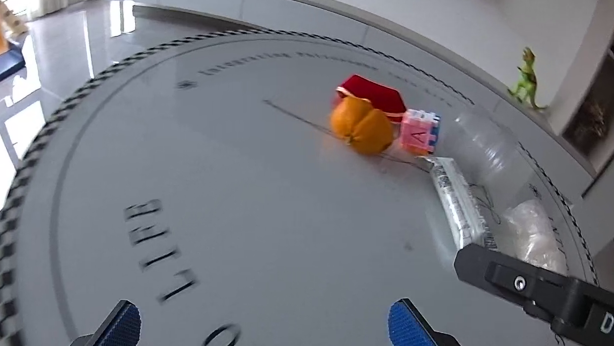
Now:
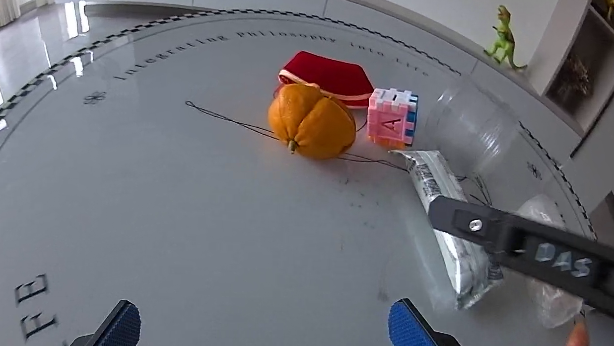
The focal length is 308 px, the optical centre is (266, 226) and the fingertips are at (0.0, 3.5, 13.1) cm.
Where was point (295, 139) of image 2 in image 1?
[352, 135]
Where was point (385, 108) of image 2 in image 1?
[415, 123]
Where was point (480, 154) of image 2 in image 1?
[487, 167]
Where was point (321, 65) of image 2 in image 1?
[369, 87]
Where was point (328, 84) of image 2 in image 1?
[373, 102]
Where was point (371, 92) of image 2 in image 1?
[404, 111]
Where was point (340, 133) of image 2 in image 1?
[383, 136]
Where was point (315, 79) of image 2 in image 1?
[365, 96]
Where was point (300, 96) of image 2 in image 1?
[358, 105]
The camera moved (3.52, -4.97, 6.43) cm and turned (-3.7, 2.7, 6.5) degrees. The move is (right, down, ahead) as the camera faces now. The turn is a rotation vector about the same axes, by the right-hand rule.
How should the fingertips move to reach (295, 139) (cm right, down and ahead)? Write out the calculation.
Match in image 1: (352, 135)
Lens distortion: too large to triangulate
Depth ≈ 19.2 cm
Right of the camera ≈ 1.9 cm
Down from the camera ≈ -5.7 cm
From the fingertips = (right, down, depth) - fingertips = (1.9, -5.7, 19.2) - (0.0, 3.5, 13.1) = (1.9, -9.2, 6.1) cm
Between the fingers? no
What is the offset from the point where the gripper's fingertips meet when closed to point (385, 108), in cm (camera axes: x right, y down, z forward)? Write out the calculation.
Match in image 1: (415, 123)
Lens distortion: too large to triangulate
Depth ≈ 21.6 cm
Right of the camera ≈ 9.3 cm
Down from the camera ≈ -9.3 cm
From the fingertips = (right, down, depth) - fingertips = (9.3, -9.3, 21.6) - (0.0, 3.5, 13.1) = (9.3, -12.8, 8.5) cm
Between the fingers? no
